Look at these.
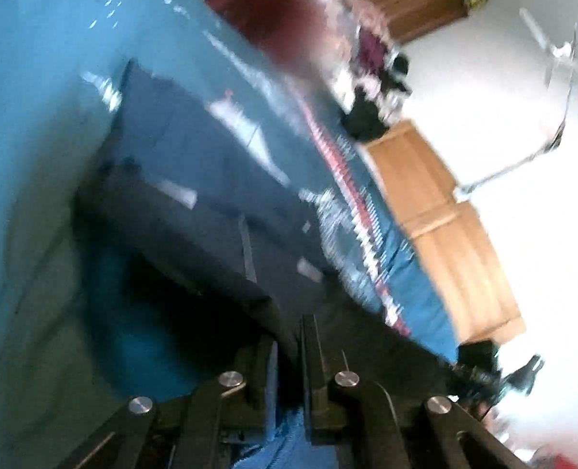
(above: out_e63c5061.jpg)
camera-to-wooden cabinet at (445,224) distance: 1.4 m
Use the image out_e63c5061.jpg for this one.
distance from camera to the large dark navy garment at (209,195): 0.4 m
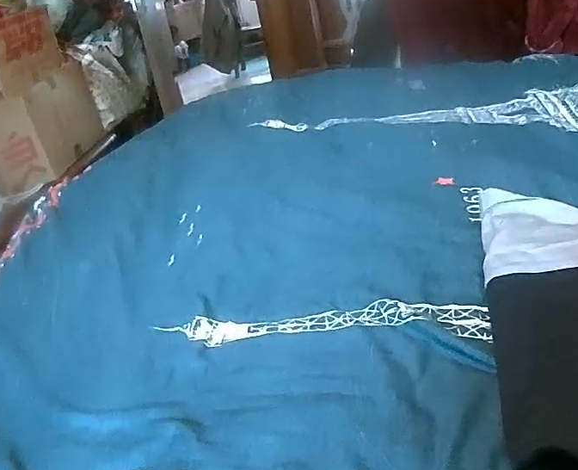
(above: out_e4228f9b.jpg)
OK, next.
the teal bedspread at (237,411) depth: 0.4 m
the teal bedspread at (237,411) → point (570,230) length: 0.4 m
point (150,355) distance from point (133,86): 2.1 m
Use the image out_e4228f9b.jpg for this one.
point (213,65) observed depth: 4.6 m
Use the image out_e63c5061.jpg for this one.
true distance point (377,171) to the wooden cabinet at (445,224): 0.5 m
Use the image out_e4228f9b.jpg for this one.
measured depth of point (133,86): 2.3 m
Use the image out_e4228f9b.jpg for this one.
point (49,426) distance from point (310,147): 0.6 m
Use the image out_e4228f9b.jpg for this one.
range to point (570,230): 0.5 m
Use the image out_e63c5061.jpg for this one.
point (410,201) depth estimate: 1.6 m
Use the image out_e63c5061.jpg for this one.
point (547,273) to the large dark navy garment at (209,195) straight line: 1.6 m
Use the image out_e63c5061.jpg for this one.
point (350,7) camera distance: 1.6 m
